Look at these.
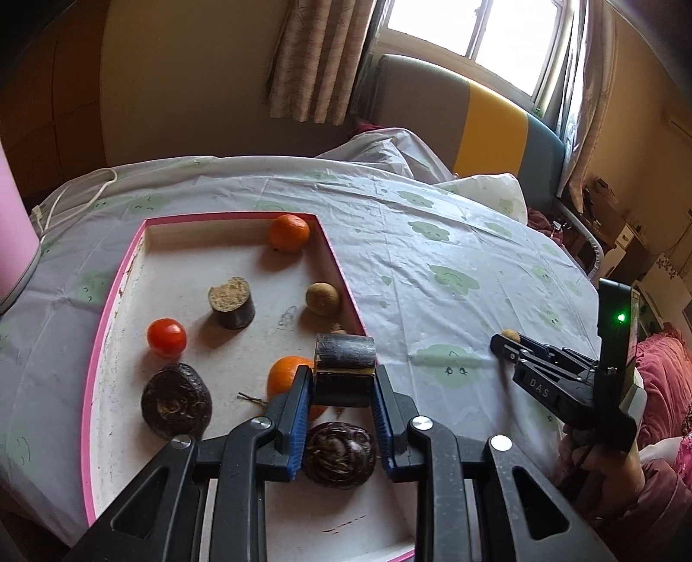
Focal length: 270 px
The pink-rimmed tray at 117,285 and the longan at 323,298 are 6.7 in apart.
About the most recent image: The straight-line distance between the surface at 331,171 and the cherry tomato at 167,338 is 14.5 in.
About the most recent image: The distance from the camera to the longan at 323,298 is 8.0 in.
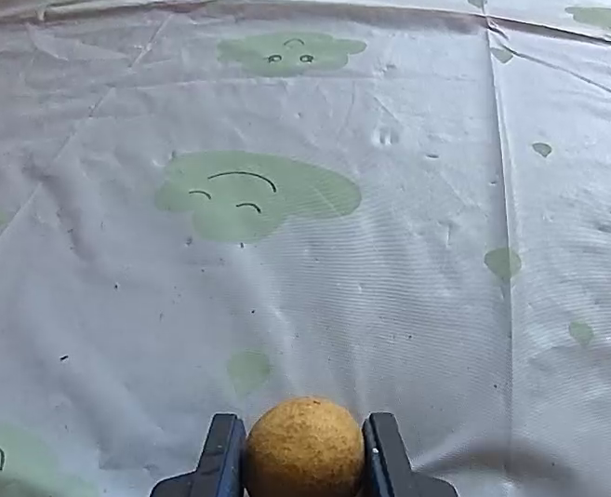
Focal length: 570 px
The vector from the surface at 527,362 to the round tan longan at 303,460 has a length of 2.6 in.
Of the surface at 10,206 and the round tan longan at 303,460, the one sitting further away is the surface at 10,206.
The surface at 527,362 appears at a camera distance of 5.3 in.
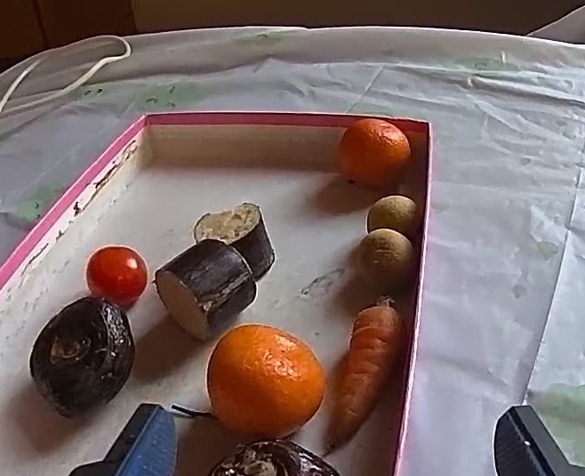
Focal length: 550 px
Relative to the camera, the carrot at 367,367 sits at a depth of 7.5 in.
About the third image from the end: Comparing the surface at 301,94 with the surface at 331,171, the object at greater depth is the surface at 301,94.
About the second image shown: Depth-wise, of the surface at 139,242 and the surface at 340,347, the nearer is the surface at 340,347.
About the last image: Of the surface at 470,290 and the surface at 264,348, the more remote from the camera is the surface at 470,290.
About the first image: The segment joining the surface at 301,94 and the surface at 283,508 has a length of 43.4 in.
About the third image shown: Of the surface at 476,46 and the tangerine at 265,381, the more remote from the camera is the surface at 476,46.
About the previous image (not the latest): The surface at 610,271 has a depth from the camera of 6.0 in.
